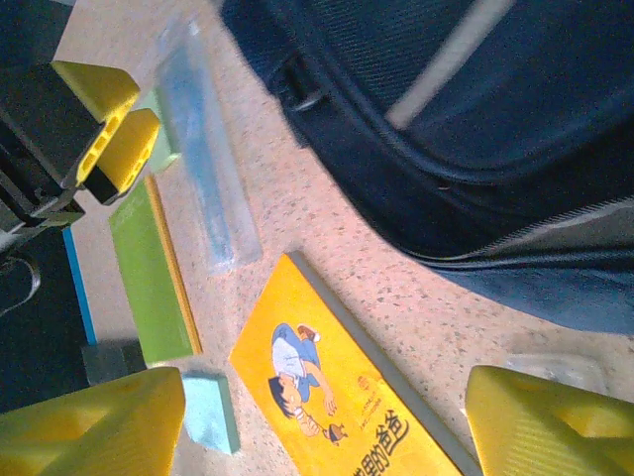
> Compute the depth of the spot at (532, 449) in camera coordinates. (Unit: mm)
Its depth is about 66 mm.
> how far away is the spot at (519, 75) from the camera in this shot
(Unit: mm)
Close to 132 mm.
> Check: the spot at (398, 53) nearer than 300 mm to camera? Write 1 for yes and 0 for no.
1
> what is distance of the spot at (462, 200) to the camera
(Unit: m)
Depth: 0.169 m.
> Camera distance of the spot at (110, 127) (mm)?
207 mm.
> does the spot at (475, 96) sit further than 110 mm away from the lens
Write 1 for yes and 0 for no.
1
